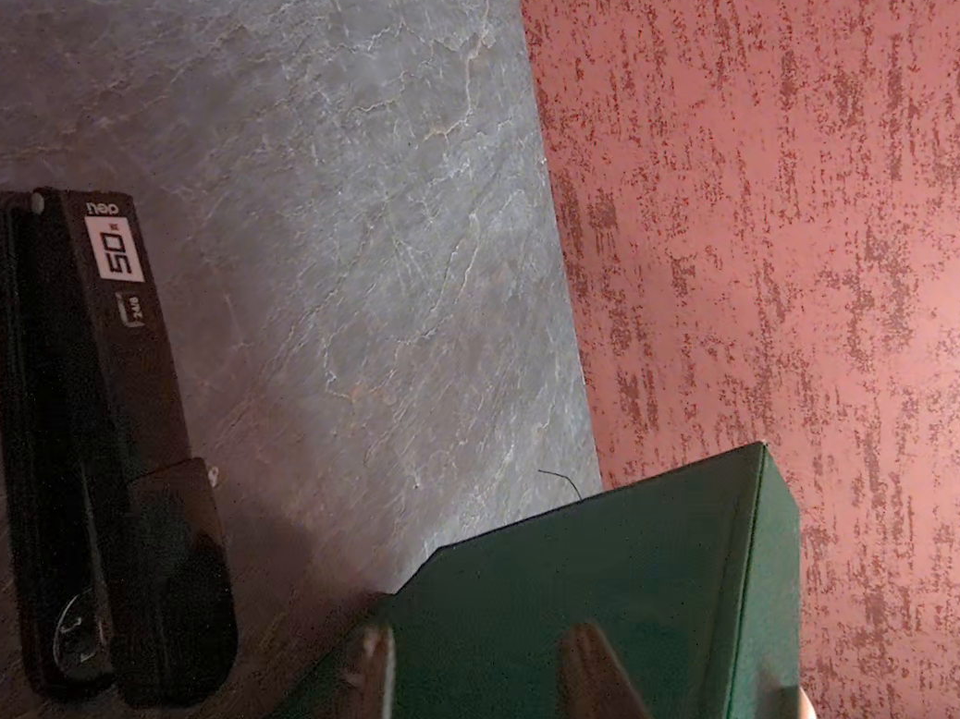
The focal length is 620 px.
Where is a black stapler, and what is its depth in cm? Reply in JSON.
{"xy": [112, 460], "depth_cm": 17.6}
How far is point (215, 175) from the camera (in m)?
0.27
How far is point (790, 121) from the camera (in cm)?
57.9
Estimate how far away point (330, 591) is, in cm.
31.4
